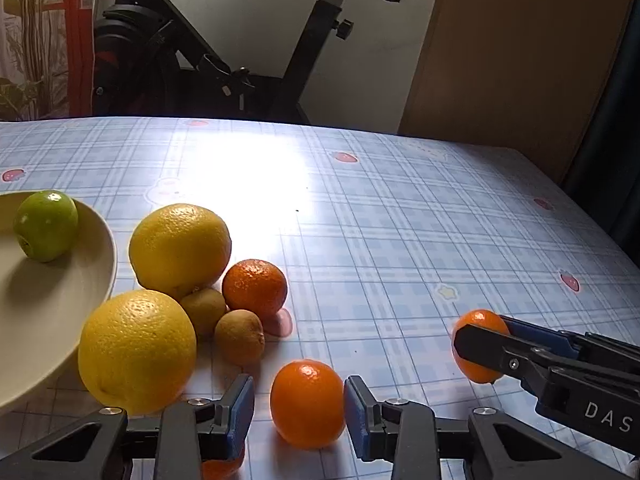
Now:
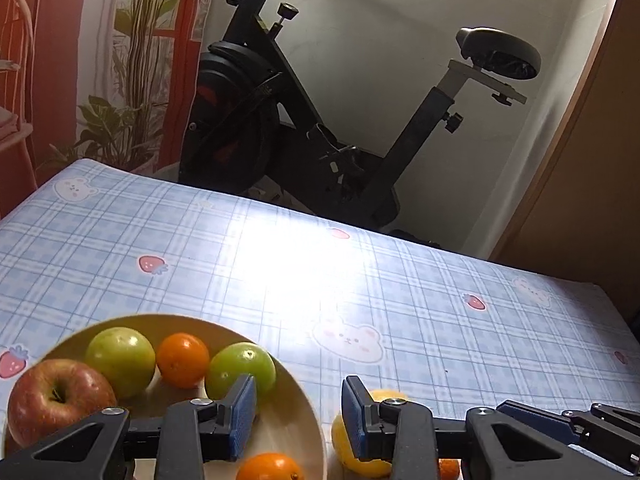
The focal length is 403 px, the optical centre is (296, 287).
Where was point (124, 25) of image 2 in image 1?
[13, 7]
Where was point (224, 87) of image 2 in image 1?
[121, 47]
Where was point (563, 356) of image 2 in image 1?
[461, 199]
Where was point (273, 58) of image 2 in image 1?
[162, 9]
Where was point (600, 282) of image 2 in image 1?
[516, 146]
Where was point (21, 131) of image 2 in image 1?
out of view
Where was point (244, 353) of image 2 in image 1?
[48, 197]
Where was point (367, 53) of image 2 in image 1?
out of view
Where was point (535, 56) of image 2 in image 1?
out of view
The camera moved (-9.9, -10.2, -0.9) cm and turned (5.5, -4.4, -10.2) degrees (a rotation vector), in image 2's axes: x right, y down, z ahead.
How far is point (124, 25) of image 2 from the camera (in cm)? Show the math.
Match in image 1: (13, 7)
Lens distortion: too large to triangulate
Depth by eye ≈ 66.8 cm
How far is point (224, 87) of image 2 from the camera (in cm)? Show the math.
Match in image 1: (121, 47)
Lens distortion: too large to triangulate
Depth by eye ≈ 102.8 cm
